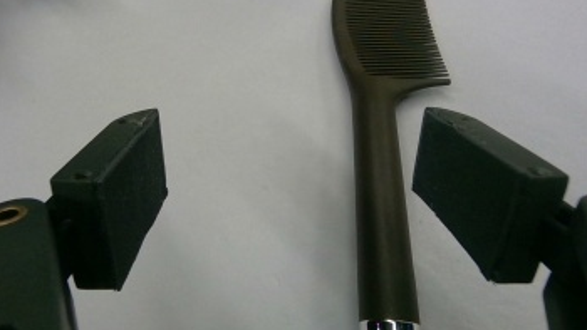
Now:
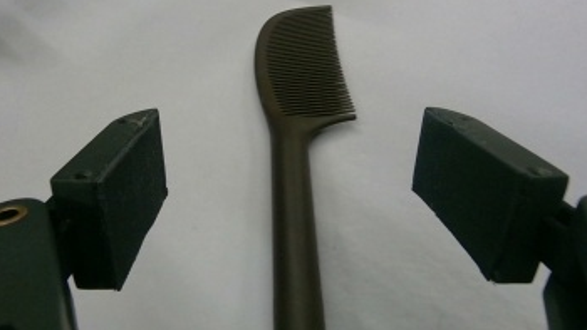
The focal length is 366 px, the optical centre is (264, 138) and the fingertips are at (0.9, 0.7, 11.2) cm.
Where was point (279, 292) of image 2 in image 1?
[366, 263]
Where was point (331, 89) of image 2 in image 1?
[420, 50]
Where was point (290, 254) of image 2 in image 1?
[379, 223]
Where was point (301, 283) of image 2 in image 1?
[392, 256]
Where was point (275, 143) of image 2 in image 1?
[358, 104]
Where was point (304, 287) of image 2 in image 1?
[396, 260]
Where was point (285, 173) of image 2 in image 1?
[372, 137]
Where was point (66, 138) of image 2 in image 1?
[127, 85]
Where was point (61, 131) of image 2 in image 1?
[122, 78]
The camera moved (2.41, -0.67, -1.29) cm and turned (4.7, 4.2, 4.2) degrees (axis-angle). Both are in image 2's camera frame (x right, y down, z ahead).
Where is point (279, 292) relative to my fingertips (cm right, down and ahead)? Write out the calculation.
In image 1: (366, 263)
Lens distortion: small
Corrected for the turn = (366, 263) rotated by (-4.7, -4.2, -4.2) degrees = (350, 288)
Disparity in x = 350 - 279 = 71 px
Pixels from centre = 350 - 264 = 86 px
Depth = (focal length * move right - pixels from centre * move ahead) / disparity = (366 * 2.41 - 86 * (-1.29)) / 71 = (882.06 - (-110.94)) / 71 = 993 / 71 = 14.0 cm
Right of the camera = (x - centre x) * depth / focal length = (279 - 264) * 14.0 / 366 = 0.6 cm
Down from the camera = (y - centre y) * depth / focal length = (292 - 138) * 14.0 / 366 = 5.9 cm
Offset = (right, down, depth) - fingertips = (0.6, 5.9, 14.0) - (0.9, 0.7, 11.2) = (-0.3, 5.2, 2.8) cm
Is that point where the fingertips would close? no
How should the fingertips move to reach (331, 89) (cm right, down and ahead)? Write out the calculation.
In image 1: (420, 50)
Lens distortion: small
Corrected for the turn = (420, 50) rotated by (-4.7, -4.2, -4.2) degrees = (381, 73)
Disparity in x = 381 - 331 = 50 px
Pixels from centre = 381 - 264 = 117 px
Depth = (focal length * move right - pixels from centre * move ahead) / disparity = (366 * 2.41 - 117 * (-1.29)) / 50 = (882.06 - (-150.93)) / 50 = 1032.99 / 50 = 20.7 cm
Right of the camera = (x - centre x) * depth / focal length = (331 - 264) * 20.7 / 366 = 3.8 cm
Down from the camera = (y - centre y) * depth / focal length = (89 - 138) * 20.7 / 366 = -2.8 cm
Offset = (right, down, depth) - fingertips = (3.8, -2.8, 20.7) - (0.9, 0.7, 11.2) = (2.9, -3.5, 9.5) cm
Is that point where the fingertips would close? no
